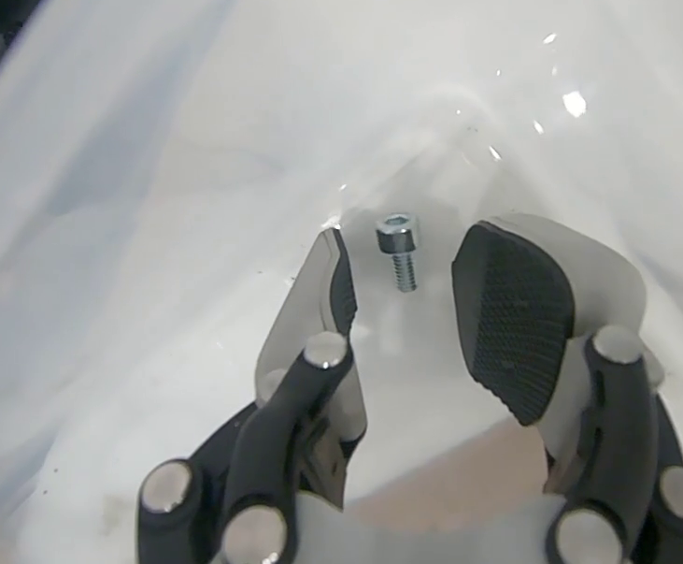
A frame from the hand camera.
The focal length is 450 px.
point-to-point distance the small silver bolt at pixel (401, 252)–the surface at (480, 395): 54 mm
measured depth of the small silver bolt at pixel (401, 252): 113 mm
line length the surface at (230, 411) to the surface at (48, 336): 68 mm
